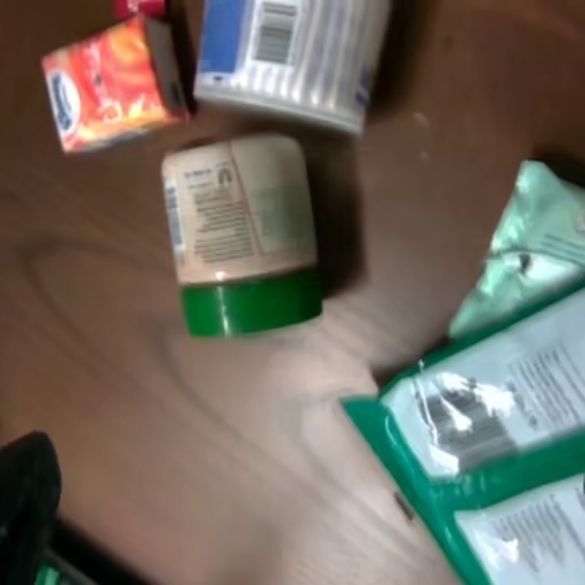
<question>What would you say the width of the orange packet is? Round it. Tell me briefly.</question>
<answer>About 3 in.</answer>
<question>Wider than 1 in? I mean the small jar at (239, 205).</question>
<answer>Yes</answer>
